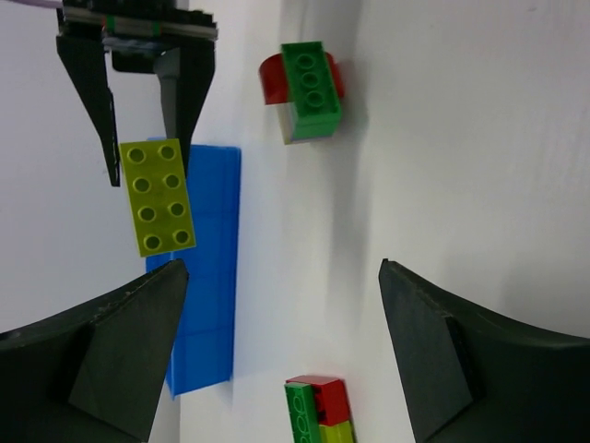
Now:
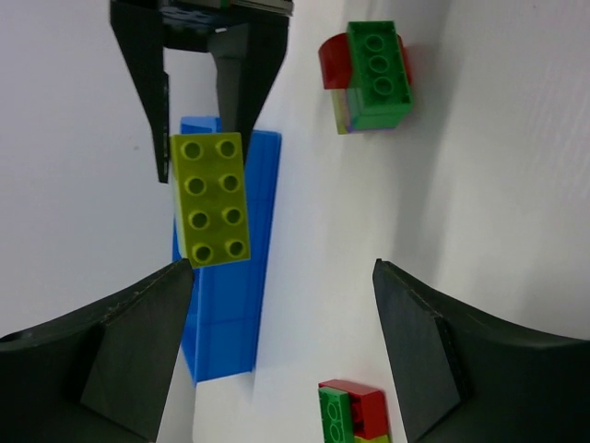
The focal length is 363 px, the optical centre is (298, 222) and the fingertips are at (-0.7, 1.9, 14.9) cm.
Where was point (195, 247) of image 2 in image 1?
[146, 238]
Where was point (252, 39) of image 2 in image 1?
[183, 60]
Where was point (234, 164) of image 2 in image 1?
[174, 165]
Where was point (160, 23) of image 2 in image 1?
[102, 51]
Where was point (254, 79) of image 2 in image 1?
[189, 94]
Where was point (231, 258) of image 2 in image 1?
[179, 246]
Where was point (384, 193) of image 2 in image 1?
[329, 195]
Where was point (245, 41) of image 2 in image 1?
[178, 63]
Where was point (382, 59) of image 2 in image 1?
[313, 75]
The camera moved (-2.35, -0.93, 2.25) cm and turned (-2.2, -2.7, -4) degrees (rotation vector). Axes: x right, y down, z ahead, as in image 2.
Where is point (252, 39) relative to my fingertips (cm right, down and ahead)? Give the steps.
Match in image 1: (183, 60)
Lens distortion: small
Corrected for the turn = (183, 60) rotated by (2.2, 2.7, 4) degrees = (212, 38)
Disparity in x = 212 − 252 = -40 px
Pixels from centre = 212 − 298 = -86 px
Depth = (focal length × move right − pixels from centre × move ahead) / disparity = (363 × (-2.35) − (-86) × 2.25) / (-40) = (-853.05 − (-193.5)) / (-40) = -659.55 / (-40) = 16.5 cm
Right of the camera = (x − centre x) × depth / focal length = (252 − 298) × 16.5 / 363 = -2.1 cm
Down from the camera = (y − centre y) × depth / focal length = (39 − 222) × 16.5 / 363 = -8.3 cm
From the fingertips = (right, down, depth) − fingertips = (-2.1, -8.3, 16.5) − (-0.7, 1.9, 14.9) = (-1.4, -10.2, 1.6) cm
Between the fingers? no
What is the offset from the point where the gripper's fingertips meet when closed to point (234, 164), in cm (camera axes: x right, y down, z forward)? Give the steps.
Match in image 1: (174, 165)
Lens distortion: small
Corrected for the turn = (174, 165) rotated by (2.2, 2.7, 4) degrees = (197, 144)
Disparity in x = 197 − 234 = -37 px
Pixels from centre = 197 − 298 = -101 px
Depth = (focal length × move right − pixels from centre × move ahead) / disparity = (363 × (-2.35) − (-101) × 2.25) / (-37) = (-853.05 − (-227.25)) / (-37) = -625.8 / (-37) = 16.9 cm
Right of the camera = (x − centre x) × depth / focal length = (234 − 298) × 16.9 / 363 = -3.0 cm
Down from the camera = (y − centre y) × depth / focal length = (164 − 222) × 16.9 / 363 = -2.7 cm
From the fingertips = (right, down, depth) − fingertips = (-3.0, -2.7, 16.9) − (-0.7, 1.9, 14.9) = (-2.3, -4.6, 2.0) cm
Between the fingers? no
